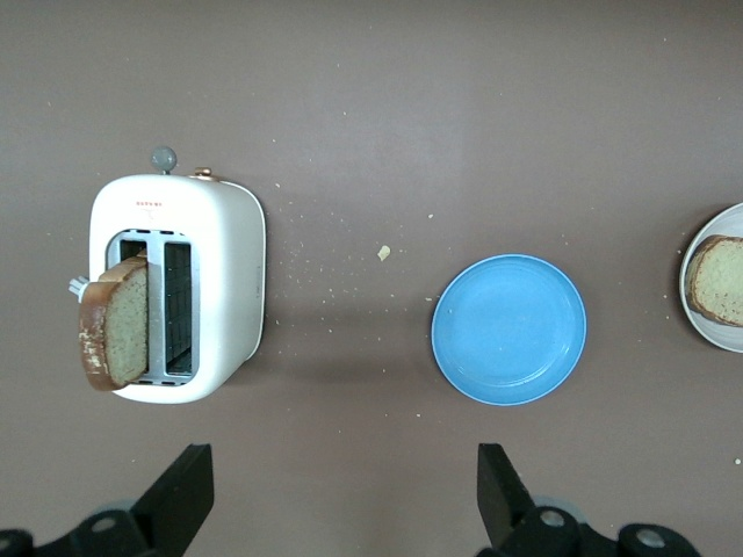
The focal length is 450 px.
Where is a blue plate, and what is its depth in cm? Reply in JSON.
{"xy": [509, 318], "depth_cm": 58.5}
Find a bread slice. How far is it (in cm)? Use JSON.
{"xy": [114, 301], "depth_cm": 36.7}
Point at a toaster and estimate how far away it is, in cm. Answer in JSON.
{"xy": [200, 223], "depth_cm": 41.1}
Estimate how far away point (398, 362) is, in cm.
59.9
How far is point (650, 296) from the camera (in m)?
0.587
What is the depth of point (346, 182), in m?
0.563
